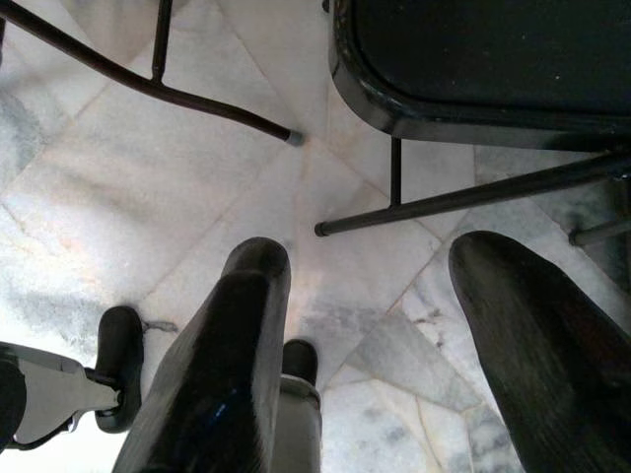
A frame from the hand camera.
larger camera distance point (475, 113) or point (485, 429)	point (485, 429)
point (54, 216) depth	26.5 in
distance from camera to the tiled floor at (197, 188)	26.5 in
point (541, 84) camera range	10.2 in
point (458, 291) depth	3.9 in
